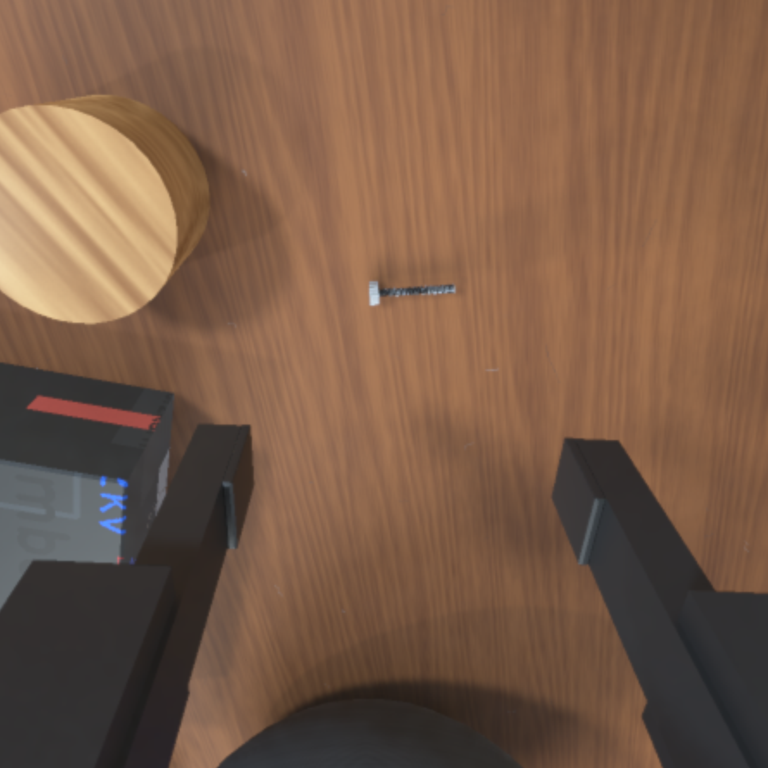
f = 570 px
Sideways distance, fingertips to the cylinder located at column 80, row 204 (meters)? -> Left: 0.076m
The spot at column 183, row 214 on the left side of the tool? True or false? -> True
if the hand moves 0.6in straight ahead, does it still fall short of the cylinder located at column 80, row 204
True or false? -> True
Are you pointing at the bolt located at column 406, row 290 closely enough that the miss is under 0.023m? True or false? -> True
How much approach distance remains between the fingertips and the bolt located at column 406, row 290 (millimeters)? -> 66mm
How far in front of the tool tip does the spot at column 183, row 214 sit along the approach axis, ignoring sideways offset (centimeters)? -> 4.3cm
